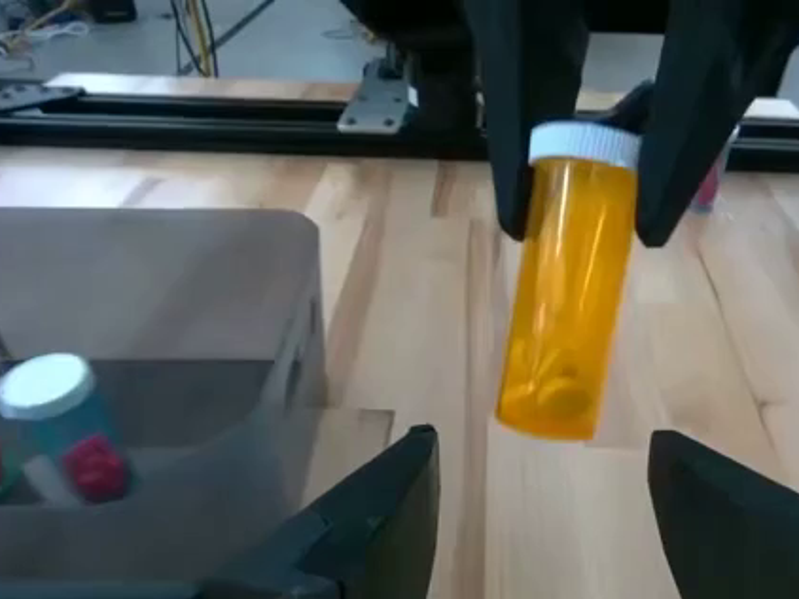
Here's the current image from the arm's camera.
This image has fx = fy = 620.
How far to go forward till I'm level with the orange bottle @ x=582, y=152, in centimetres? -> ~2.4 cm
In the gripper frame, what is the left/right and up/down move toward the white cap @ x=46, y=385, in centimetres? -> 16.0 cm to the left; 2.6 cm down
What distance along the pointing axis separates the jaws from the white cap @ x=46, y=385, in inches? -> ~3.5 in
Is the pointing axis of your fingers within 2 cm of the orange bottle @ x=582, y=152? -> nope
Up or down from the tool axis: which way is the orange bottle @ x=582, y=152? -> up
